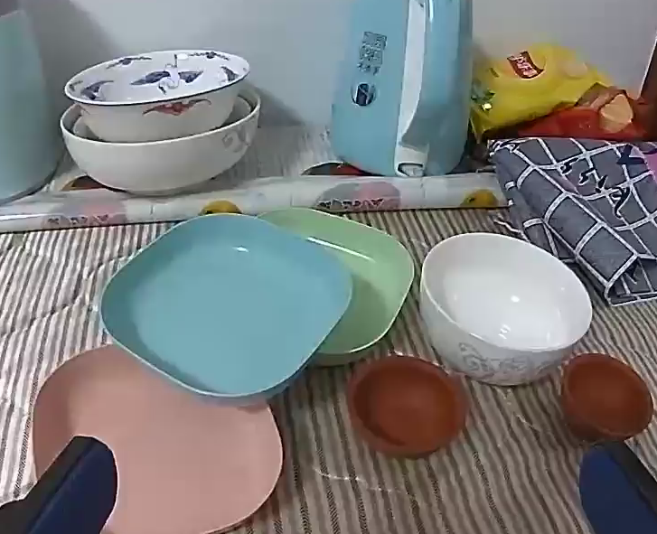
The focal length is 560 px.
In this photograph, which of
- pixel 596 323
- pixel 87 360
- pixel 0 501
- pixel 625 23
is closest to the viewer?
pixel 0 501

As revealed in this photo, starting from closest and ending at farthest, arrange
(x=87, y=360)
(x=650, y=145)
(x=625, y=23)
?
(x=87, y=360)
(x=650, y=145)
(x=625, y=23)

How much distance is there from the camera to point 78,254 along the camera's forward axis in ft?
1.452

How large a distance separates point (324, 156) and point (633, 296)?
34.6 centimetres

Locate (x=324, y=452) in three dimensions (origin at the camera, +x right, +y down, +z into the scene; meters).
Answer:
(-0.003, 0.112, 0.323)

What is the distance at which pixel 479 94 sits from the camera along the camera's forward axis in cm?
58.3

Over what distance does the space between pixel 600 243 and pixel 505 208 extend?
13.4 cm

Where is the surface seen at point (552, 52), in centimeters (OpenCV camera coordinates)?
(26.3, -25.7, 58.7)

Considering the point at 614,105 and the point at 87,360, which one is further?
the point at 614,105

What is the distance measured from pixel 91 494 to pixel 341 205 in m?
0.423

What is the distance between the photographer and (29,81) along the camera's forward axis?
458 mm

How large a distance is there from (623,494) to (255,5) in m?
0.591

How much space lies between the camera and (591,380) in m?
0.354

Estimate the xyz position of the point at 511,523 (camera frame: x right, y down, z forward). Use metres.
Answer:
(0.106, 0.150, 0.288)

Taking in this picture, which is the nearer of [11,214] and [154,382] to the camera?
[154,382]

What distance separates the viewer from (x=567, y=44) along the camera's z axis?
65.1 cm

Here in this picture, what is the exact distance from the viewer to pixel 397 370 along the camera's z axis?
0.345m

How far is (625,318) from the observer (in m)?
0.430

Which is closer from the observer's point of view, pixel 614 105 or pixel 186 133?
pixel 186 133

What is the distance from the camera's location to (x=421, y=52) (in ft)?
1.517

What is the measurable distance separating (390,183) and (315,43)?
0.214 m

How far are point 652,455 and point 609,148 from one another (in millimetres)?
319

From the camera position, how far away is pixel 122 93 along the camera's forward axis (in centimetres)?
54.0
